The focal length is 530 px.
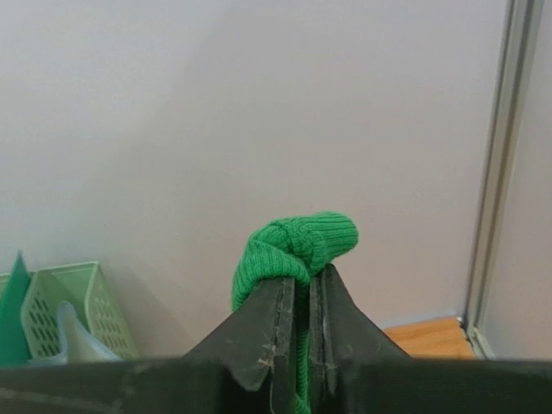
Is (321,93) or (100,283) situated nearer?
(321,93)

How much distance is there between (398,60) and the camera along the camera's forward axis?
2.152ft

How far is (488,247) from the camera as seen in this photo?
2.695 ft

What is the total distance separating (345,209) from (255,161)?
15.8 centimetres

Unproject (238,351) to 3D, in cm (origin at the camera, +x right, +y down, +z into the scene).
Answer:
(-0.6, 2.3, 8.3)

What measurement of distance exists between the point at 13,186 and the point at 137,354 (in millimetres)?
327

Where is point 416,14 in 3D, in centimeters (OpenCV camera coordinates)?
(16.9, -23.2, 62.4)

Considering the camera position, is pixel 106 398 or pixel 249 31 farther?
pixel 249 31

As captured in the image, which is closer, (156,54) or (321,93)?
(156,54)

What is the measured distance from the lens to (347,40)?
63.5 cm

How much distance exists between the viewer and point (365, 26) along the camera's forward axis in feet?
2.059

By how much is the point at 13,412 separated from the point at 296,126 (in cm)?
67.3

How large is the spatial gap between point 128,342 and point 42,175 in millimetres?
276

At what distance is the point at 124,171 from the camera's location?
27.88 inches

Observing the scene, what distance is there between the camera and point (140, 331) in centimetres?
87.5

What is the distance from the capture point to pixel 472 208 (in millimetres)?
800

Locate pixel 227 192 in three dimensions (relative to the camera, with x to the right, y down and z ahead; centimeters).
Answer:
(-6.6, -2.1, 74.2)

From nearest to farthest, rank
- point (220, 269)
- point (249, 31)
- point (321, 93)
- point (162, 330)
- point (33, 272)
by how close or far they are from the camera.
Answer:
point (249, 31) → point (321, 93) → point (33, 272) → point (220, 269) → point (162, 330)

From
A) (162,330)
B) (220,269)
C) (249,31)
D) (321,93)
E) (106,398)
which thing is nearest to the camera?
(106,398)

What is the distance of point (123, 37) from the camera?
612 millimetres

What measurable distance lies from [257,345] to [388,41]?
0.616 m

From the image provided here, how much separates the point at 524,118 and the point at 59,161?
23.87 inches

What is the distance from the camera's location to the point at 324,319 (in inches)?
3.79
